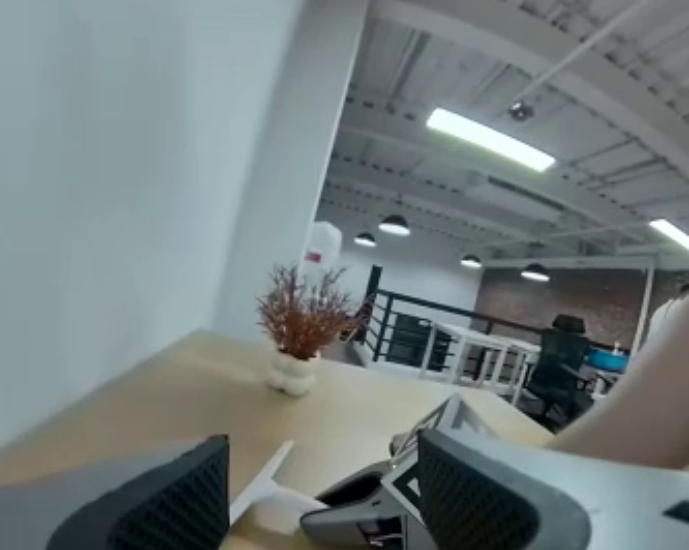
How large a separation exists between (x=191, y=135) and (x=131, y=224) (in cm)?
23.6

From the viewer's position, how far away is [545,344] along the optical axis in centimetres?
262.5

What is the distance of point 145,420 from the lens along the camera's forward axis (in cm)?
40.2

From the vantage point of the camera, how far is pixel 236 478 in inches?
13.57

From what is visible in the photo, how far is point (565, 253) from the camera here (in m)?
4.237

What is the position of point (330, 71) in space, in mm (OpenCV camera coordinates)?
(-52, -839, 1156)

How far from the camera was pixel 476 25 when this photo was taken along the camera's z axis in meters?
1.406

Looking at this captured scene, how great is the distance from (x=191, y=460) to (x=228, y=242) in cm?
101.7

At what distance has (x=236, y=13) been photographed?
54.7 cm

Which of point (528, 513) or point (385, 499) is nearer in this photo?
point (528, 513)

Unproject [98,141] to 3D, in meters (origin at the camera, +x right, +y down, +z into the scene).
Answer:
(-0.306, -0.171, 0.310)

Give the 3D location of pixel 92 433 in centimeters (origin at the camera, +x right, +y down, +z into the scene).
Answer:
(-34.9, 22.0, 32.9)

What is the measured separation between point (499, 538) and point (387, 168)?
4180 mm

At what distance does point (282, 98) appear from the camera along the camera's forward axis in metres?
1.123

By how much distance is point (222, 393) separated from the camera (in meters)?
0.563

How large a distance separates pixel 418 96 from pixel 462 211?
174.5 centimetres

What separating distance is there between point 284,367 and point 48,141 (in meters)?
0.534

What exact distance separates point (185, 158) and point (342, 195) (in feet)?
11.929

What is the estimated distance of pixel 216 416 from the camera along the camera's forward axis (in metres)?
0.479

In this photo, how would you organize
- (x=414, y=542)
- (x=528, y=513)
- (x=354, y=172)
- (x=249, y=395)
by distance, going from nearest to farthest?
(x=528, y=513) < (x=414, y=542) < (x=249, y=395) < (x=354, y=172)

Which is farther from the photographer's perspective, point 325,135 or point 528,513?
point 325,135

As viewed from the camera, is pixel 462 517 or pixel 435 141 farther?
pixel 435 141

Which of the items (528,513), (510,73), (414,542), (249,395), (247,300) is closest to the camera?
(528,513)
